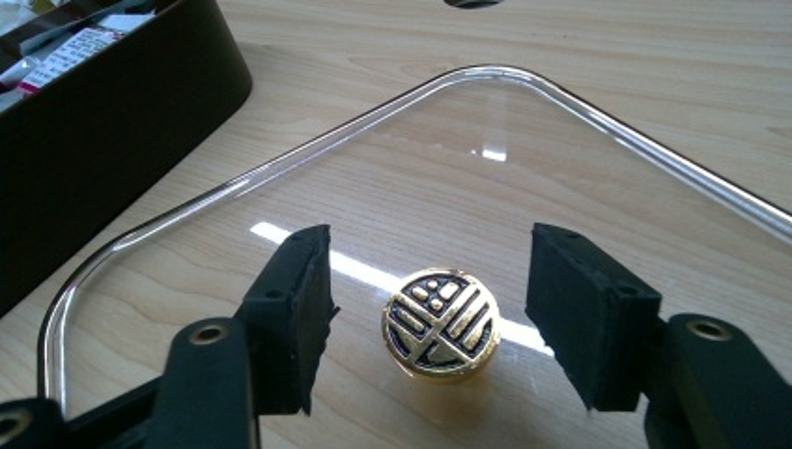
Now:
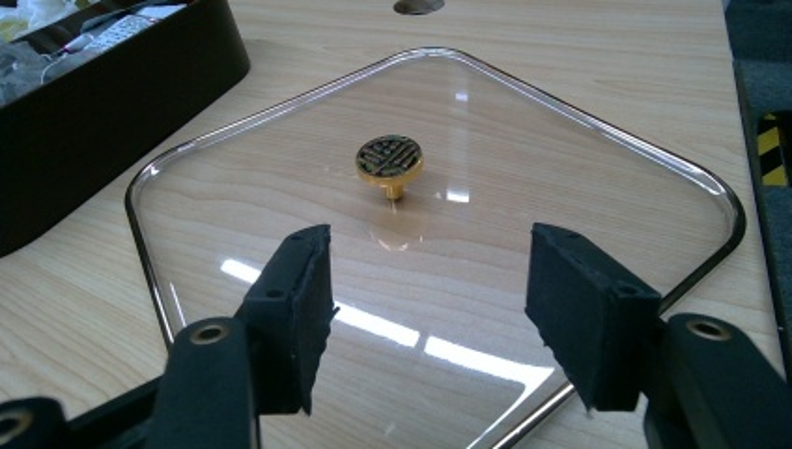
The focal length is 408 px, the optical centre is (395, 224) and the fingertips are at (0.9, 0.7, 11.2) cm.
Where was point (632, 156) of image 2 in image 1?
out of view
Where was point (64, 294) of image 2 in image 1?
out of view
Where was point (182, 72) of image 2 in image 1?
[149, 112]
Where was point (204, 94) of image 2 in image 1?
[185, 136]
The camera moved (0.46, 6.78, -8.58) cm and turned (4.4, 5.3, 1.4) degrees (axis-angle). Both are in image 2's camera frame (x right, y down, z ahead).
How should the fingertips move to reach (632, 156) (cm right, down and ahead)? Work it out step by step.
In image 1: out of view, so can't triangulate
Depth by eye: about 22.3 cm
Right of the camera: about 13.1 cm
Down from the camera: about -3.8 cm
From the fingertips = (right, down, depth) - fingertips = (13.1, -3.8, 22.3) - (0.9, 0.7, 11.2) = (12.2, -4.5, 11.1) cm
Between the fingers? no
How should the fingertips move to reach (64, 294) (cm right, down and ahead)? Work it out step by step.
In image 1: out of view, so can't triangulate
Depth by eye: about 20.0 cm
Right of the camera: about -16.4 cm
Down from the camera: about 3.5 cm
From the fingertips = (right, down, depth) - fingertips = (-16.4, 3.5, 20.0) - (0.9, 0.7, 11.2) = (-17.3, 2.8, 8.8) cm
Between the fingers? no
